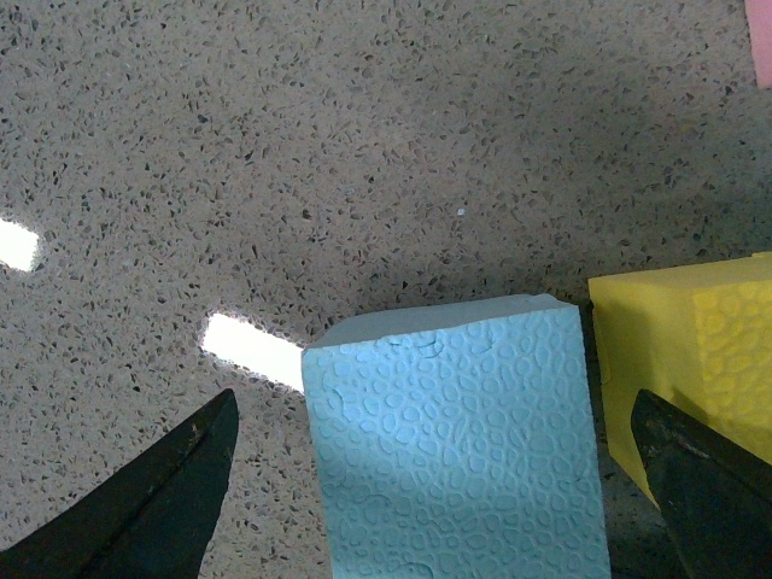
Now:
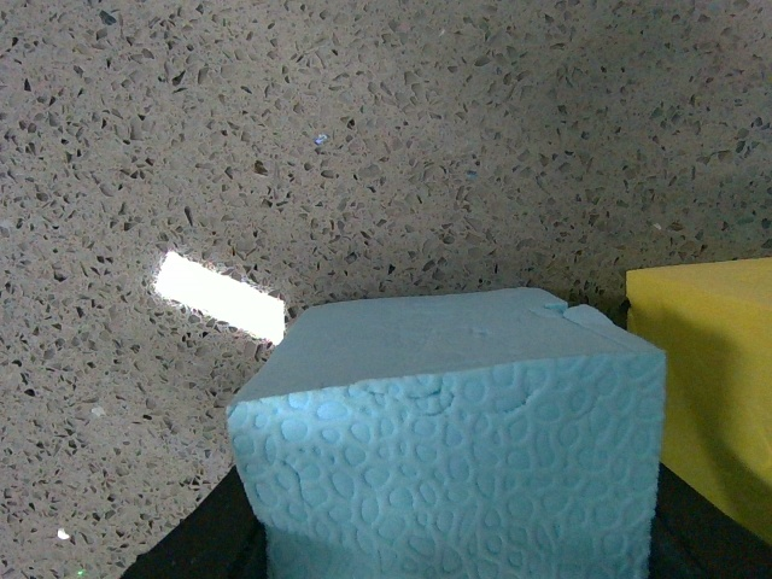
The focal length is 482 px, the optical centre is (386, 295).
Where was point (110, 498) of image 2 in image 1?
hidden
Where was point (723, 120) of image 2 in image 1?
[651, 161]
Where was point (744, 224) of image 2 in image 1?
[679, 239]
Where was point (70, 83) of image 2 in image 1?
[175, 163]
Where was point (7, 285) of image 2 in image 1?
[125, 307]
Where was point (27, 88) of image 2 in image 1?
[147, 168]
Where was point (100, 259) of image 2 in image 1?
[191, 286]
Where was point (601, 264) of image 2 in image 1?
[567, 275]
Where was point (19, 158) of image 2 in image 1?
[139, 216]
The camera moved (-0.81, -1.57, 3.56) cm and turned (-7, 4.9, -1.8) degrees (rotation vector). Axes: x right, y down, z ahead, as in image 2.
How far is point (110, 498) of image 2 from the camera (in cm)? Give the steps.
Match in image 1: hidden, so can't triangulate
Estimated depth ≈ 12.9 cm
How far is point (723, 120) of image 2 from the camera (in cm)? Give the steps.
Match in image 1: (651, 161)
Lens distortion: small
Without the rotation = (651, 161) rotated by (7, -4.9, 1.8) degrees = (614, 110)
Shift in x = 614 − 723 = -109 px
Pixels from centre = 614 − 386 = 228 px
Depth = (focal length × move right − pixels from centre × move ahead) / shift = (482 × (-0.81) − 228 × 3.56) / (-109) = (-390.42 − 811.68) / (-109) = -1202.1 / (-109) = 11.0 cm
